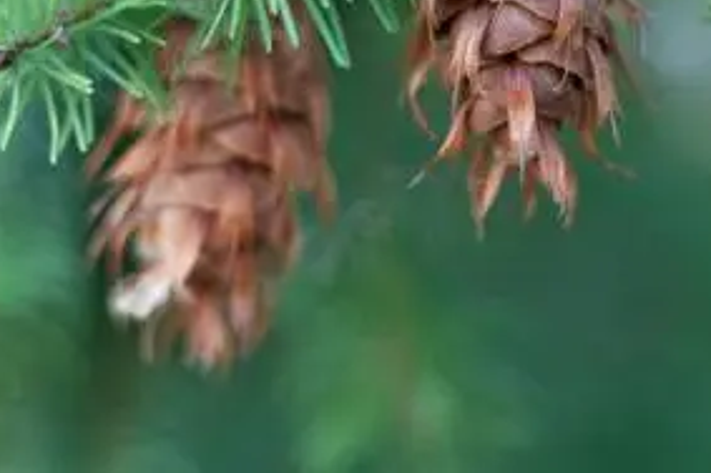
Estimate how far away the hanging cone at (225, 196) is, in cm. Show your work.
Endpoints: (188, 21), (190, 360)
Actual span ≈ 5.0 cm
Span in pixels = sqrt((190 - 188)^2 + (360 - 21)^2) = 339 px
Focal length ≈ 5850 px
Distance from the camera = focal length * actual span / span in pixels = 5850 * 5.0 / 339 = 86.3 cm
